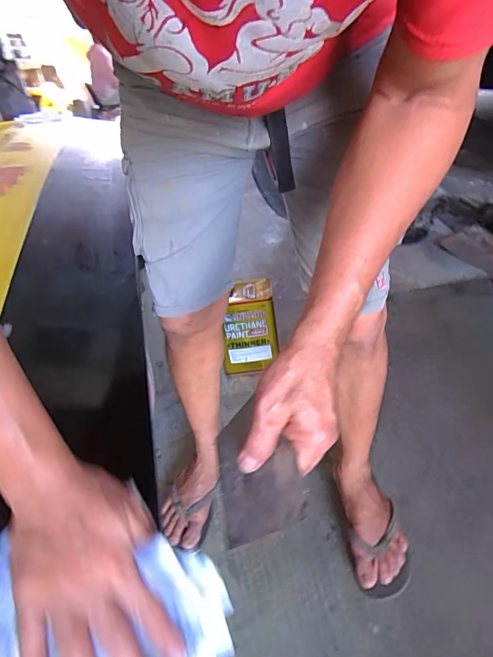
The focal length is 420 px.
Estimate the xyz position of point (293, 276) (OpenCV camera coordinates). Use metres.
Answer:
(0.202, -0.227, 1.798)

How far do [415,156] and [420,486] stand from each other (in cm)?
74.7

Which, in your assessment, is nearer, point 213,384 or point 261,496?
point 261,496

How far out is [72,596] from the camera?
0.309 m

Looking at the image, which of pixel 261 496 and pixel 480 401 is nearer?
pixel 261 496

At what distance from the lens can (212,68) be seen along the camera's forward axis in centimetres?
26.4

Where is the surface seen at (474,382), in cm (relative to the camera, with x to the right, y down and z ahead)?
(61.1, 14.6, 111.5)

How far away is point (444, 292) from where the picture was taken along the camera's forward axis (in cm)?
145.4

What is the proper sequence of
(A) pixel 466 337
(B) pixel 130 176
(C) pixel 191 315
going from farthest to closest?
(A) pixel 466 337 > (C) pixel 191 315 > (B) pixel 130 176

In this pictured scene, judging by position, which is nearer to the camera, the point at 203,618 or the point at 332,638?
the point at 203,618

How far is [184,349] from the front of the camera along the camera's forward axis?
2.321ft

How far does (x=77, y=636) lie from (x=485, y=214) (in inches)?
78.42

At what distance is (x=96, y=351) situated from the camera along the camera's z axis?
879mm

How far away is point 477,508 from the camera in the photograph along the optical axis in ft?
2.699

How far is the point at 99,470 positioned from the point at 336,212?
12.09 inches

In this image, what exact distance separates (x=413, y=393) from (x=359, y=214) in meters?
0.859

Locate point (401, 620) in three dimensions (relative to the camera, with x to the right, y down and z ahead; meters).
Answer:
(0.254, 0.480, 0.683)

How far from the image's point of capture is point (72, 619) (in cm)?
30.8

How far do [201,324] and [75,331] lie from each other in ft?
1.126

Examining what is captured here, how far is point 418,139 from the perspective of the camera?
1.077 feet

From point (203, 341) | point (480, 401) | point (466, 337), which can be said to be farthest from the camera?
point (466, 337)

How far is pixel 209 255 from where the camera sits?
1.992 ft

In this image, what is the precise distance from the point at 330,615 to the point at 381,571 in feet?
0.379
